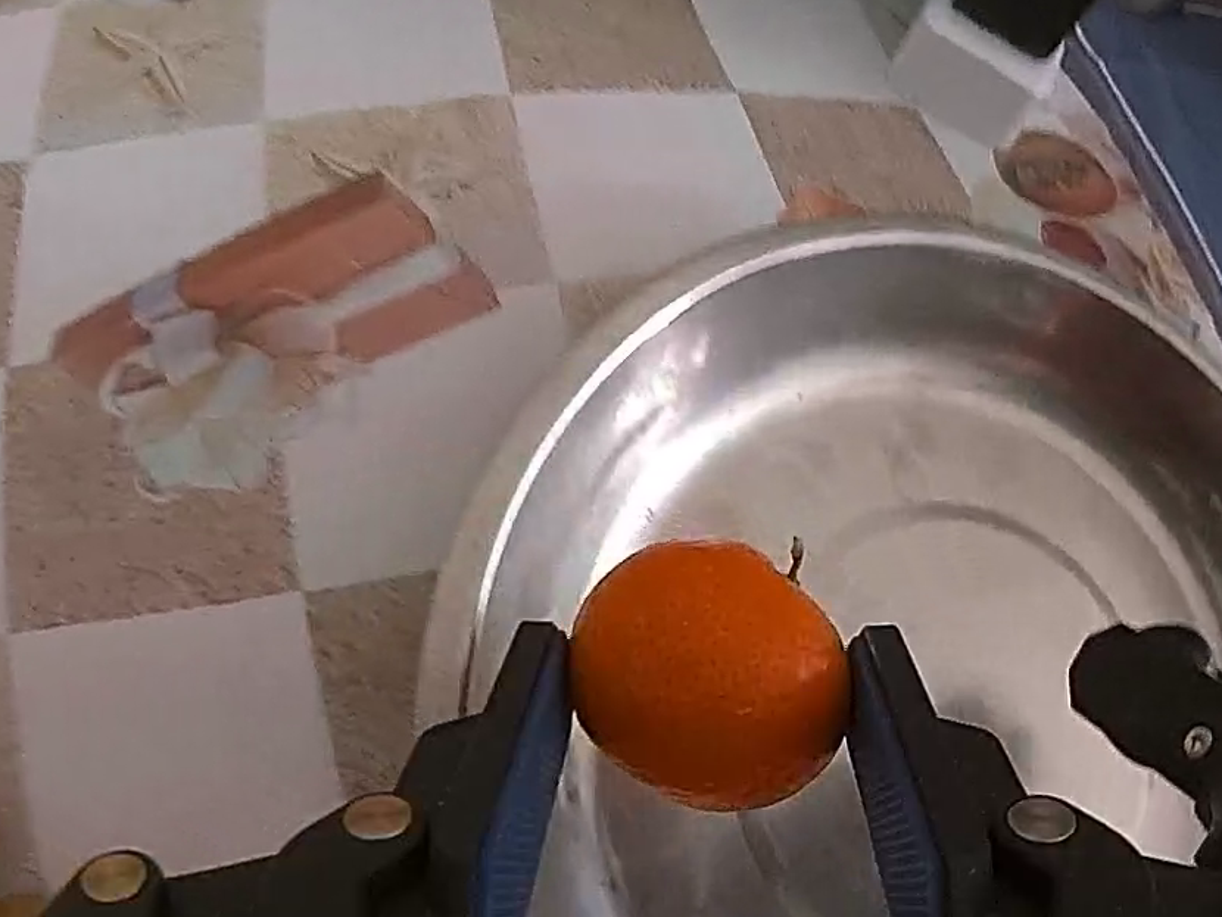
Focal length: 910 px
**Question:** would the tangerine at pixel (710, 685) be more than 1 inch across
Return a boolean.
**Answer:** True

